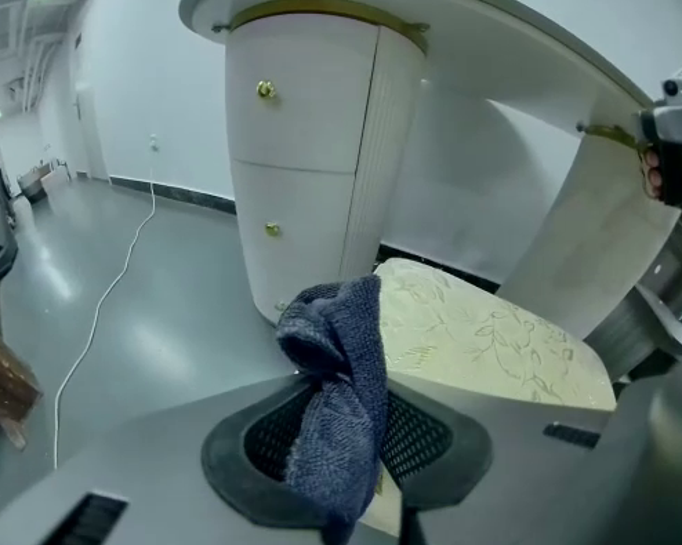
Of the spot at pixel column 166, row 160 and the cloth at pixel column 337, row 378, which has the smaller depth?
It looks like the cloth at pixel column 337, row 378 is nearer.
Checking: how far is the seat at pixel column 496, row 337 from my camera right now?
Looks like 16.2 cm.
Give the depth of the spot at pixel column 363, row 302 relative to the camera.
It's 7.9 cm away.
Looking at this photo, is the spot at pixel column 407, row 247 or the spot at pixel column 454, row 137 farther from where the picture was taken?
The spot at pixel column 407, row 247 is further.
